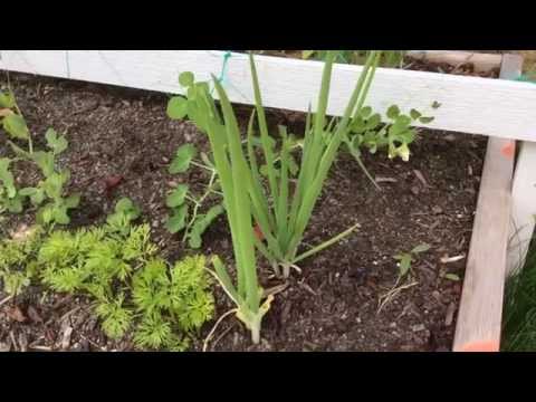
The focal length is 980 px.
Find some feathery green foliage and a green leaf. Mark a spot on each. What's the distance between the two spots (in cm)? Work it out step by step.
Feathery green foliage: at (130, 283), depth ~ 95.9 cm
Green leaf: at (203, 226), depth ~ 97.4 cm
Difference across the image ~ 9.0 cm
Depth difference = 97.4 - 95.9 = 1.5 cm
Total distance = sqrt(difference across the image**2 + depth difference**2) = sqrt(9.0**2 + 1.5**2) = 9.1 cm
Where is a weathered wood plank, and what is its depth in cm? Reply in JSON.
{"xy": [489, 246], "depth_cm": 98.0}
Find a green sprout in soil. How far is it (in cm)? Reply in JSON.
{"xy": [190, 200], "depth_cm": 102.0}
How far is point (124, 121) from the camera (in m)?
1.13
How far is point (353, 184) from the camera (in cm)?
104.6
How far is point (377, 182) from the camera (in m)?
1.05
